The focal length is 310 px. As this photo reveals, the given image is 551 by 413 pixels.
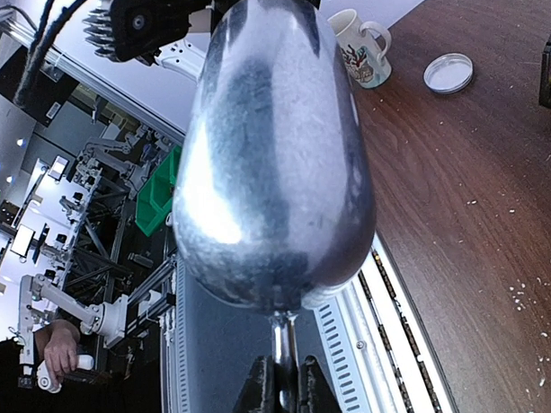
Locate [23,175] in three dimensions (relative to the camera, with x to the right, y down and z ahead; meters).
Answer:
(-3.349, -0.406, 3.082)

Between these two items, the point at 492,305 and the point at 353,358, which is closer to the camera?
the point at 492,305

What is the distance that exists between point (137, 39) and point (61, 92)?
2.564 ft

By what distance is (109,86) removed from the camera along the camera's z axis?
645 mm

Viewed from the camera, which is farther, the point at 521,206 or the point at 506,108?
the point at 506,108

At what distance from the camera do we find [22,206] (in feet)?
8.99

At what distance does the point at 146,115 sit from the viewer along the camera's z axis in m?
0.71

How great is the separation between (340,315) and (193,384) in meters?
0.35

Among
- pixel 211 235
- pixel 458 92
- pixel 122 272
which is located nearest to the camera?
pixel 211 235

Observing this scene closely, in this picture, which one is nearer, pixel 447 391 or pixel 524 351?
pixel 524 351

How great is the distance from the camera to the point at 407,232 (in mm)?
364

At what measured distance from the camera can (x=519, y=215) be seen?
0.26 m

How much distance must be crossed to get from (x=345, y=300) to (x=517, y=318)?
0.22m

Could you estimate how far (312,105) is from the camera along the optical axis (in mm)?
86

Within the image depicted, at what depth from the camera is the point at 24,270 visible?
7.772 feet

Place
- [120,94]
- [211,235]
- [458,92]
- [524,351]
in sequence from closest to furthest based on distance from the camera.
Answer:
[211,235] → [524,351] → [458,92] → [120,94]

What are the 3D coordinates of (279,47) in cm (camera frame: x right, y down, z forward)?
(0.1, -5.4, 9.3)

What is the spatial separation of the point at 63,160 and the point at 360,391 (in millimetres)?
4338

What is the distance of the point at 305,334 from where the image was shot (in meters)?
0.40

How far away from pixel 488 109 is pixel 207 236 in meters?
0.43

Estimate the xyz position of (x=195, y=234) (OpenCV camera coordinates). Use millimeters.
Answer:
(-21, 8, 79)

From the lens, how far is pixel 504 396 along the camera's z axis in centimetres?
19.4

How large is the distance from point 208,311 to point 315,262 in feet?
1.85
